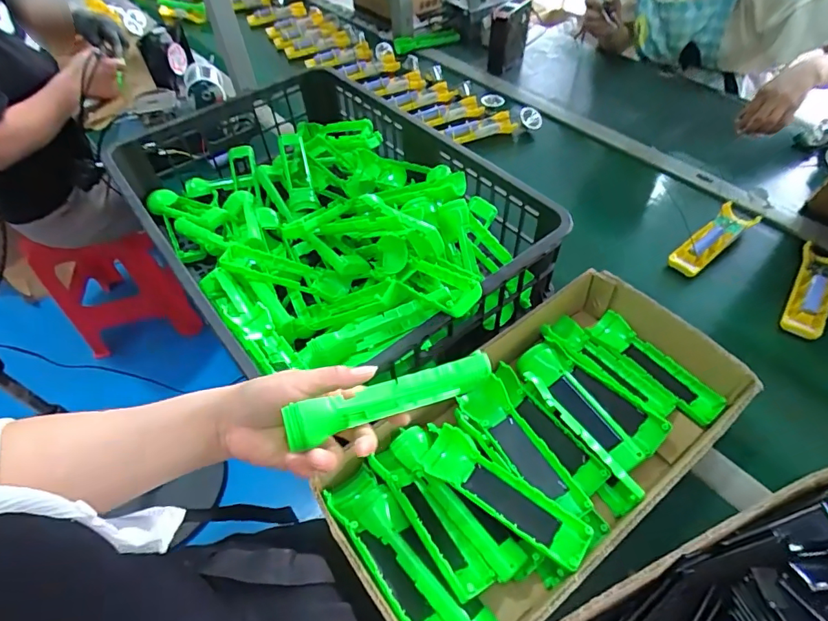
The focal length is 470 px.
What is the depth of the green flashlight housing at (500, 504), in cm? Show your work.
Edge pixels: (433, 444), (586, 551)
Actual size ≈ 17.7 cm
Size in the image = √((586 - 433)² + (551 - 444)²) = 187 px
Depth = focal length · actual size / size in the image = 470 · 17.7 / 187 = 44.5 cm
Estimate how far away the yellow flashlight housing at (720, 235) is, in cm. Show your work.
Edge pixels: (686, 277), (759, 215)
Actual size ≈ 13.7 cm
Size in the image = √((759 - 686)² + (277 - 215)²) = 96 px
Depth = focal length · actual size / size in the image = 470 · 13.7 / 96 = 67.1 cm
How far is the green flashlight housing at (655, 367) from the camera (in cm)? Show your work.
Edge pixels: (597, 320), (717, 416)
Actual size ≈ 18.1 cm
Size in the image = √((717 - 597)² + (416 - 320)²) = 154 px
Depth = focal length · actual size / size in the image = 470 · 18.1 / 154 = 55.2 cm
